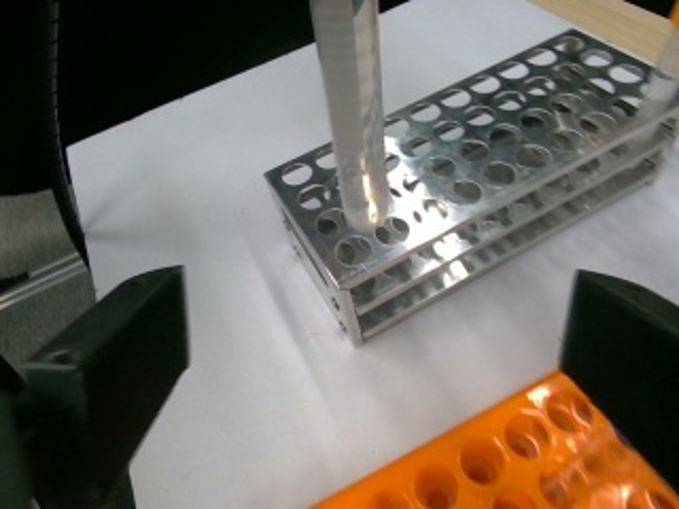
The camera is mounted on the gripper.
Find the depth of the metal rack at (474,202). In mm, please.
~251mm.
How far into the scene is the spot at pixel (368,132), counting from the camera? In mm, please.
~132mm.
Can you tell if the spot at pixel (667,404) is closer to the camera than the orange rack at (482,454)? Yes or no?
Yes.
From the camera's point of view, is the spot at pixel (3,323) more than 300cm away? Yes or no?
No.
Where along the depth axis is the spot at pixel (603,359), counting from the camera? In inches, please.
~3.3in.
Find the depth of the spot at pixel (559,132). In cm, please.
~27.1cm.
